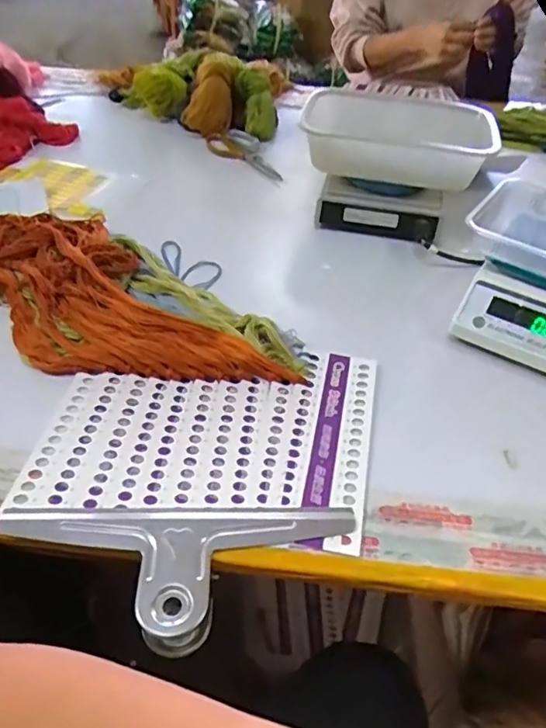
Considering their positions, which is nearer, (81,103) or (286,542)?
(286,542)

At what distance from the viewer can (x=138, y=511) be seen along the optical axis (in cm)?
48.0

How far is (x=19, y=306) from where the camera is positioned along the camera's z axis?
666mm

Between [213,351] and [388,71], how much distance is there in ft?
3.455

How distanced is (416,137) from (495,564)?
66.8 centimetres

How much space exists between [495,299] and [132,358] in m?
0.420

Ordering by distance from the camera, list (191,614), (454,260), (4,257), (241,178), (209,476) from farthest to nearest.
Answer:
(241,178), (454,260), (4,257), (209,476), (191,614)

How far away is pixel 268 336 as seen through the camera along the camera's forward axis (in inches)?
24.43

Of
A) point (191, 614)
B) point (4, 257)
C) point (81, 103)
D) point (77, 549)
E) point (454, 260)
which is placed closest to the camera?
point (191, 614)

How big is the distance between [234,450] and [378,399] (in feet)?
0.547

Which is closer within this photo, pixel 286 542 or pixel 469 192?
pixel 286 542

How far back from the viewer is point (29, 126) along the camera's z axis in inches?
41.84

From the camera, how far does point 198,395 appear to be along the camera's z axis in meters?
0.577

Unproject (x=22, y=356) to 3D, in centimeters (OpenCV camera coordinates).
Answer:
(-27.8, -0.8, 61.4)

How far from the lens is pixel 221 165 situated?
979mm

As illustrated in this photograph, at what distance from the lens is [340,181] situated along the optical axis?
81.2 centimetres

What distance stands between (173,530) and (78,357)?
23.3 centimetres

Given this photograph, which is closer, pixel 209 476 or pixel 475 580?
pixel 475 580

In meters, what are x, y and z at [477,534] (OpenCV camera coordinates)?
(0.178, 0.148, 0.479)

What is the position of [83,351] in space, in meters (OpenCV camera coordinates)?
(-0.206, -0.014, 0.598)

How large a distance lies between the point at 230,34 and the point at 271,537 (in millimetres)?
2680

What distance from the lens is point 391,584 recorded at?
452mm

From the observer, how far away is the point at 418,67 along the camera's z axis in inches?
50.41
